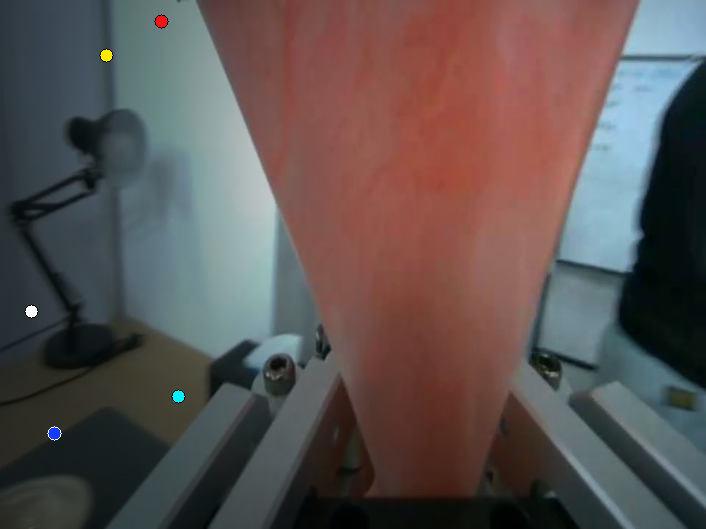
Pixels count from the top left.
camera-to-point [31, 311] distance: 46.8 inches
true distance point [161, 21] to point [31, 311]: 36.3 inches
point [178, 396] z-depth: 31.3 inches
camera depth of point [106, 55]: 35.2 inches
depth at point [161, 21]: 32.3 inches
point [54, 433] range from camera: 26.1 inches
